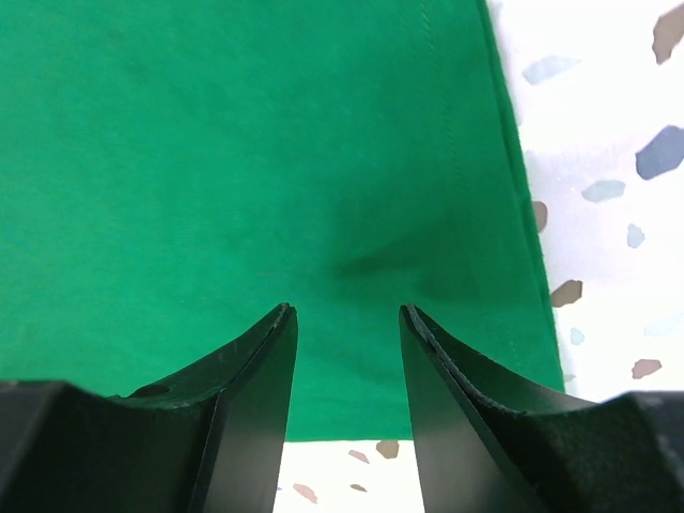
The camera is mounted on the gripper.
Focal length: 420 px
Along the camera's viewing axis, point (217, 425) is 0.065 metres out.
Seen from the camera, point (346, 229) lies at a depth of 0.154 metres.
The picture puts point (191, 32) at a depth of 0.132 metres.
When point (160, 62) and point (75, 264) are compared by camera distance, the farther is point (75, 264).
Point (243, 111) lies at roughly 0.141 metres from the camera.
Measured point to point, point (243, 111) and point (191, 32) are 0.028 metres apart.
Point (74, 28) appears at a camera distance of 0.140 metres.
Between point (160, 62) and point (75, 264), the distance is 0.110 metres.
